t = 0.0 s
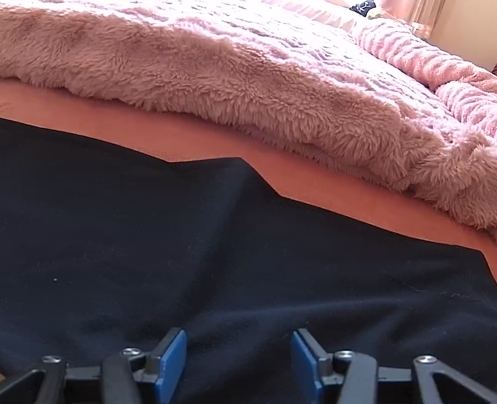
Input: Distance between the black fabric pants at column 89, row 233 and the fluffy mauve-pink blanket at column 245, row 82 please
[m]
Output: 0.223
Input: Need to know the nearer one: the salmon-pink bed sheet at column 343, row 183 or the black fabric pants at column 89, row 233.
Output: black fabric pants
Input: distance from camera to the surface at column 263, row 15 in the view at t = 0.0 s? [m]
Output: 1.297
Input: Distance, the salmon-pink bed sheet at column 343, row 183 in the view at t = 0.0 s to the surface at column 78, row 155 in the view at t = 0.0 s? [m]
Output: 0.262
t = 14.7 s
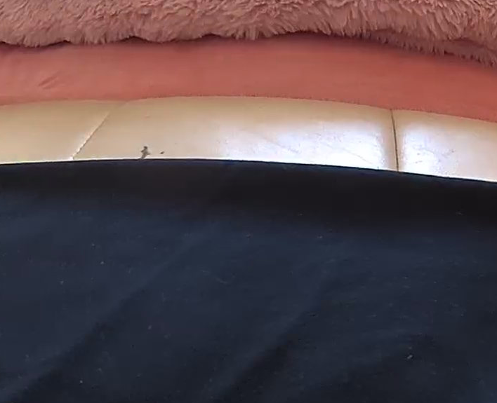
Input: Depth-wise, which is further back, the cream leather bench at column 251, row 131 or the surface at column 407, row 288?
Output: cream leather bench at column 251, row 131
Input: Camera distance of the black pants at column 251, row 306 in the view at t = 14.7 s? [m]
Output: 0.177
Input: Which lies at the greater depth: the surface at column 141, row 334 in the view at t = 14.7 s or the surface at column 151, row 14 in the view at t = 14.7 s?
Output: surface at column 151, row 14 in the view at t = 14.7 s
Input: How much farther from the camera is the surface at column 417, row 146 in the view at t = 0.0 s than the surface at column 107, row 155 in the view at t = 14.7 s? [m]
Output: 0.056
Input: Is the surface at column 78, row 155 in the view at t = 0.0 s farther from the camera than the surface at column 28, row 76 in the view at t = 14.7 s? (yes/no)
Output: No
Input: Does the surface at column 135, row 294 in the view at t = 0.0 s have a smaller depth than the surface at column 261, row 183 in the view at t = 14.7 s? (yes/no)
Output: Yes
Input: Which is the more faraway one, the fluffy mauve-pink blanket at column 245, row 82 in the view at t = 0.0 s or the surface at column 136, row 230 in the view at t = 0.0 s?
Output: fluffy mauve-pink blanket at column 245, row 82 in the view at t = 0.0 s
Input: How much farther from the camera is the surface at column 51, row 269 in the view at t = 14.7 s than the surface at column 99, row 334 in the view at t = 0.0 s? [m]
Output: 0.041
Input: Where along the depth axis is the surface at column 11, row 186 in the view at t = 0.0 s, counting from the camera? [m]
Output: 0.234
